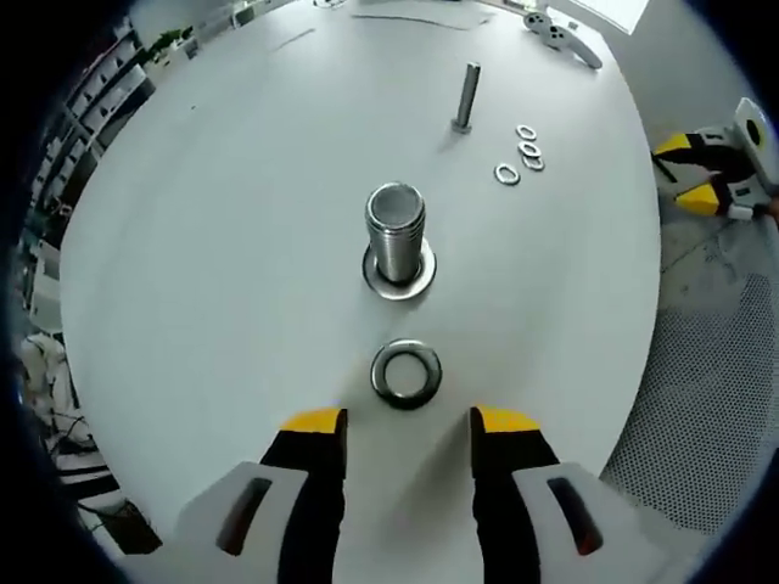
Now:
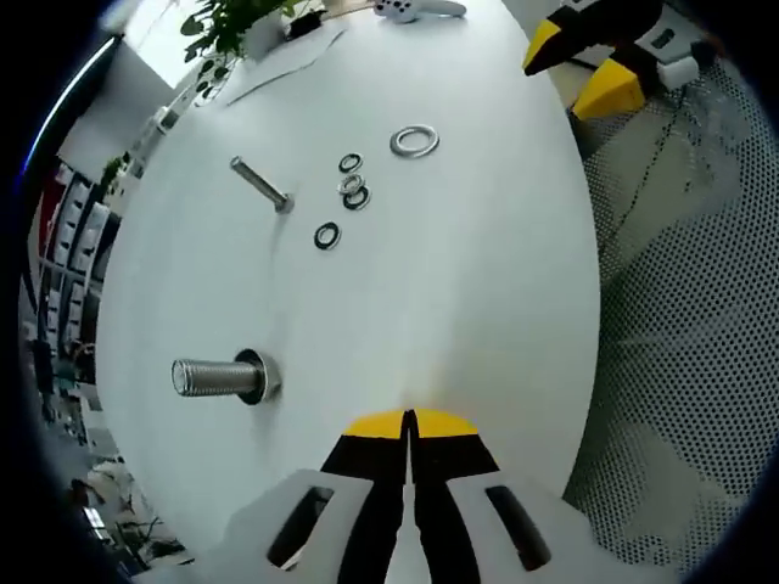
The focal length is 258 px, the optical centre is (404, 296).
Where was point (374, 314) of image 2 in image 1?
[541, 255]
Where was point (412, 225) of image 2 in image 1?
[572, 207]
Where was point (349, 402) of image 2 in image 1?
[505, 322]
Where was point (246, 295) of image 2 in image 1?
[395, 178]
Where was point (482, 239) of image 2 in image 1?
[610, 242]
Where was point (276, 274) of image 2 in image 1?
[445, 177]
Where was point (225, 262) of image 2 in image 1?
[364, 138]
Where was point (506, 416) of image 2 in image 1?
[604, 369]
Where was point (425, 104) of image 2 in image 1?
[578, 128]
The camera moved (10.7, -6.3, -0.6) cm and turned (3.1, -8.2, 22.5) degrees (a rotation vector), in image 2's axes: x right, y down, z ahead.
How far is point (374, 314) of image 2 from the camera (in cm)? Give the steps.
In image 1: (541, 255)
Lens distortion: too large to triangulate
Estimated depth ≈ 14.0 cm
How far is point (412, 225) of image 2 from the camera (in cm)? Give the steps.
In image 1: (572, 207)
Lens distortion: too large to triangulate
Estimated depth ≈ 14.7 cm
